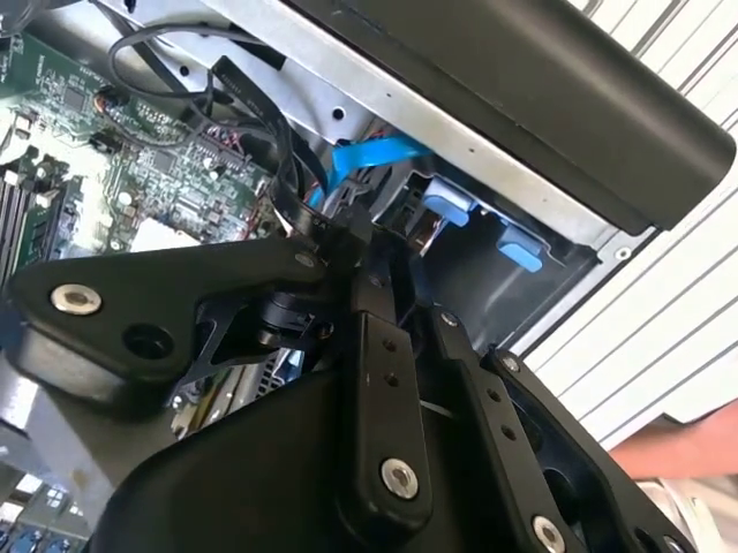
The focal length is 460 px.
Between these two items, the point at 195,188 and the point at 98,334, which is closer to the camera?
the point at 98,334

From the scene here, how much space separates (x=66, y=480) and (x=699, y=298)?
407 mm

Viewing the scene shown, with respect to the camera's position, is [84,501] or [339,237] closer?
[84,501]

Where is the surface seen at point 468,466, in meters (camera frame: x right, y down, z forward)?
(0.018, 0.035, 0.082)

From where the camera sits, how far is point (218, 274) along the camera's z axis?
3.61 inches

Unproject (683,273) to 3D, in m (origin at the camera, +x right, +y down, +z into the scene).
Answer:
(0.233, -0.001, 0.333)

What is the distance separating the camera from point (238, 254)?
10.2 centimetres

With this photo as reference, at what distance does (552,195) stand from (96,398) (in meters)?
0.13

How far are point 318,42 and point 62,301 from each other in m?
0.09

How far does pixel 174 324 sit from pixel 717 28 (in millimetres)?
320

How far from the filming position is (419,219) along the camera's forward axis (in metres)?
0.17

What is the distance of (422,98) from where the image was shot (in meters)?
0.12

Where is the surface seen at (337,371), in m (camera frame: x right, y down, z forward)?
(-0.006, 0.020, 0.092)

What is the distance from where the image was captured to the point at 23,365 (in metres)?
0.06

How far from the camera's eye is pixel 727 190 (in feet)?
0.98

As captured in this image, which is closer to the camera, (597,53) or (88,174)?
(597,53)

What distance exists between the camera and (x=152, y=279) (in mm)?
81

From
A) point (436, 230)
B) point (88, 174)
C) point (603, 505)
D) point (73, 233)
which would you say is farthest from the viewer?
point (73, 233)

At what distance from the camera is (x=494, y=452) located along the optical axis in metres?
0.08

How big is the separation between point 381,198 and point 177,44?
10.8 cm

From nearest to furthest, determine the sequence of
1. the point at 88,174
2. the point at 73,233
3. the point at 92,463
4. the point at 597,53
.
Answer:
the point at 92,463, the point at 597,53, the point at 88,174, the point at 73,233

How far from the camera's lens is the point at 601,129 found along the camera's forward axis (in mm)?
125

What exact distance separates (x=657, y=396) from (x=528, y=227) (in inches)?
13.57
